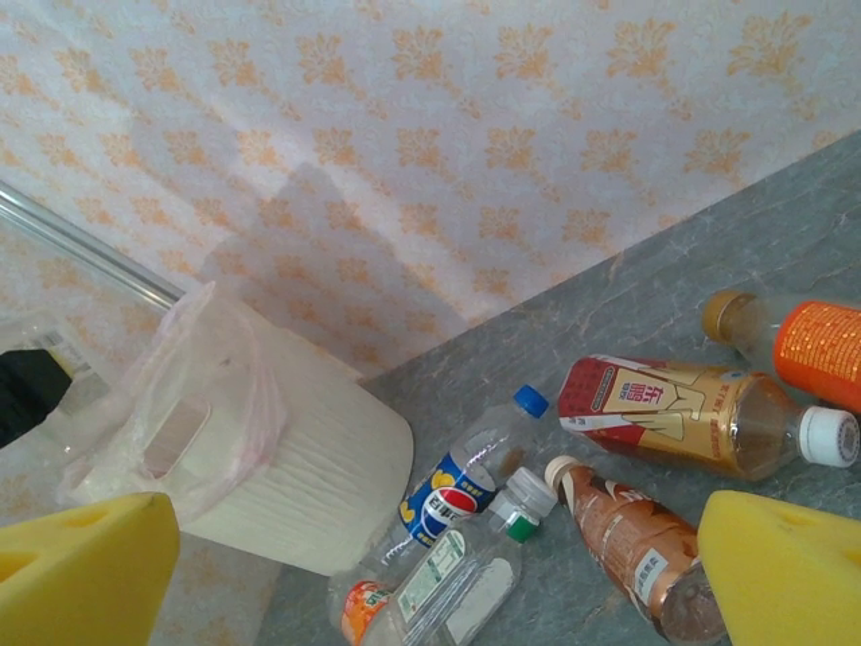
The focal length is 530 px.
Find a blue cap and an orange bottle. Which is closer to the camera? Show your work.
Blue cap: at (530, 400), depth: about 47.4 cm
Orange bottle: at (802, 339), depth: about 29.7 cm
Compare the depths: 29.7 < 47.4
Closer to the camera: orange bottle
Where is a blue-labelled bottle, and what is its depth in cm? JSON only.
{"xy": [482, 458], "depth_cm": 47.2}
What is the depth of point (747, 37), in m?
0.404
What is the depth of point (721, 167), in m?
0.486
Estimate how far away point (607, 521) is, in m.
0.326
